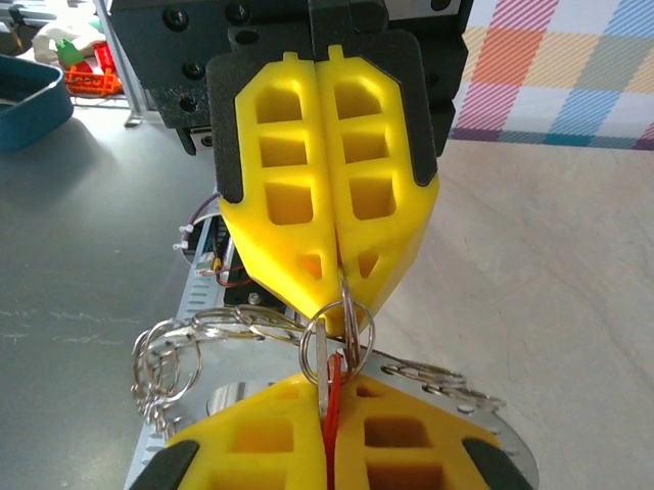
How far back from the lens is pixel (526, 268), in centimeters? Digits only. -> 50.6
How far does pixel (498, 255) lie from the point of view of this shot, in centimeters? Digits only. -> 51.8
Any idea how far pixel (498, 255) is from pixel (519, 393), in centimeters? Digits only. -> 18.3
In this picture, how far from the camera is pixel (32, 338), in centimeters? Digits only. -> 41.1
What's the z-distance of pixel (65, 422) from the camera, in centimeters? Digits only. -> 36.2
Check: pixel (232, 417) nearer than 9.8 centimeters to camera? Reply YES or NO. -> YES
